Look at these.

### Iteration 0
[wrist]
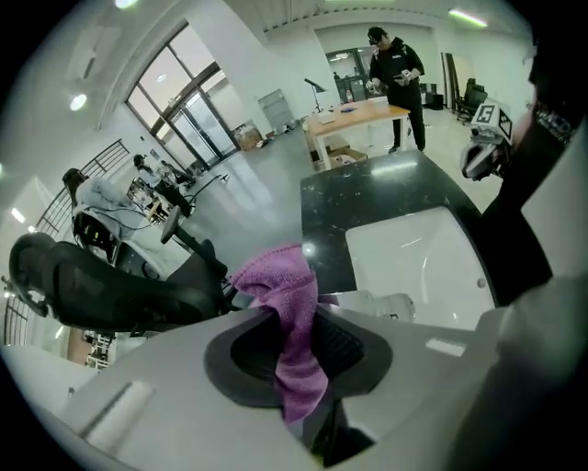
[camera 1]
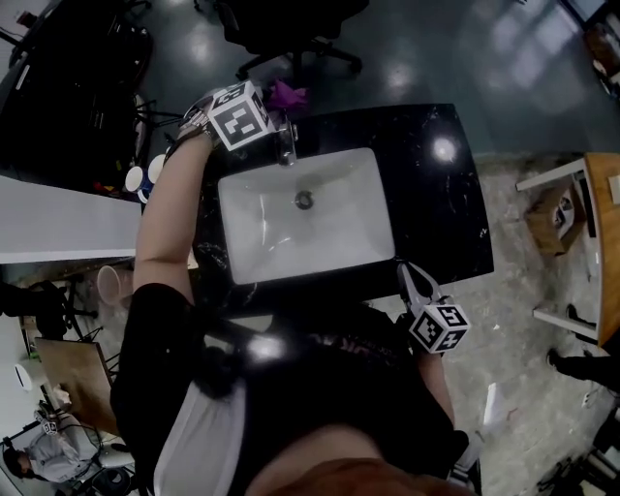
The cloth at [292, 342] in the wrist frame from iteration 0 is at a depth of 9 cm.
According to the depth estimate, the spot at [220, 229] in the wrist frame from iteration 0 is 211 cm from the camera.

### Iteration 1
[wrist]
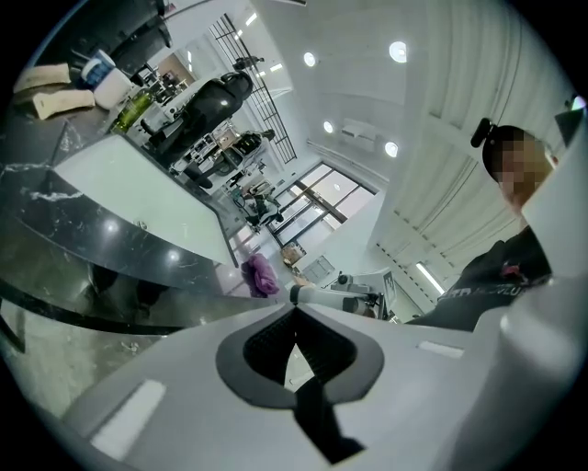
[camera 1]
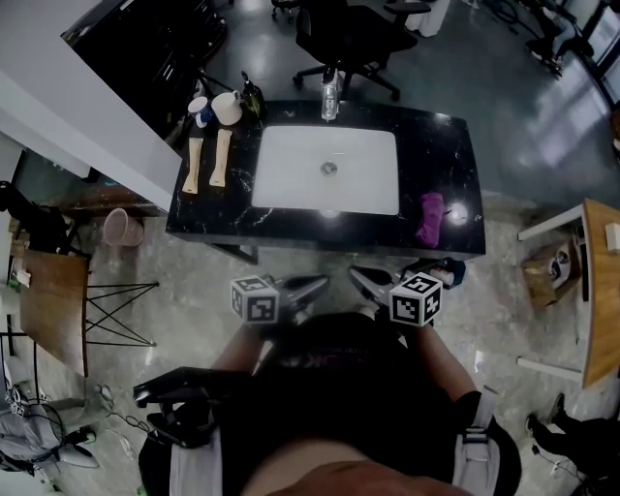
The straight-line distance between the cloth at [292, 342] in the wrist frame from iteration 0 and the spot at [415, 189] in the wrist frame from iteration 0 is 47 cm.
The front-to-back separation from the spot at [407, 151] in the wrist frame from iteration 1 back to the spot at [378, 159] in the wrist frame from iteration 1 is 306 cm.
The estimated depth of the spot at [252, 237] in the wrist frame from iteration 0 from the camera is 176 cm.
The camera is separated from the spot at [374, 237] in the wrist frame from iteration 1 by 344 cm.
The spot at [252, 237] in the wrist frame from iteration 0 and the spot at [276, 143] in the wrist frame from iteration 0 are 279 cm apart.
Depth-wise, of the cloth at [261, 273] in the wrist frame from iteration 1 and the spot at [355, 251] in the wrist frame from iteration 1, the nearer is the cloth at [261, 273] in the wrist frame from iteration 1.
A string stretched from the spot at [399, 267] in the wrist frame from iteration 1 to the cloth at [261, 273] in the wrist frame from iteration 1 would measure 450 cm.
